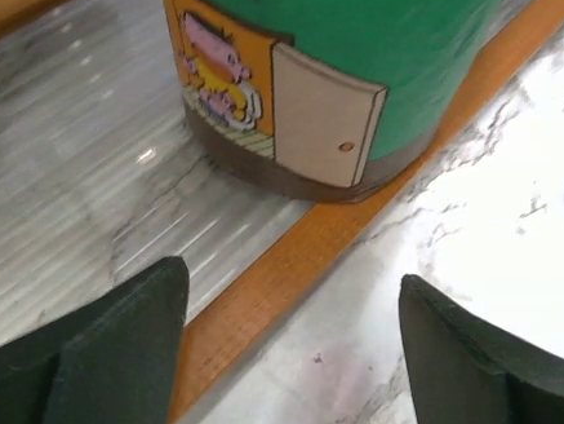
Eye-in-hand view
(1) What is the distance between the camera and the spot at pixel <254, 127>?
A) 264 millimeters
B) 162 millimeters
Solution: B
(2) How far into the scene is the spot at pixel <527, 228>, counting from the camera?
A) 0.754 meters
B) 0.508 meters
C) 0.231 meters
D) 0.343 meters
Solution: C
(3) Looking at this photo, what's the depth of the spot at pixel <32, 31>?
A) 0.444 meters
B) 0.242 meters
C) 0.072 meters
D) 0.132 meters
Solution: B
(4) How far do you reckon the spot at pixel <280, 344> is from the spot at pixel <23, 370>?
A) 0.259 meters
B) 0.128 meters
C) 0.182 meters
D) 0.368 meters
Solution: B
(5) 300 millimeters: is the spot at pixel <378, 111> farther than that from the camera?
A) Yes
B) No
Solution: B
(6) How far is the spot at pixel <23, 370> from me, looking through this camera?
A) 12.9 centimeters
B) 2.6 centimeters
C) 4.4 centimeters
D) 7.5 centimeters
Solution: D
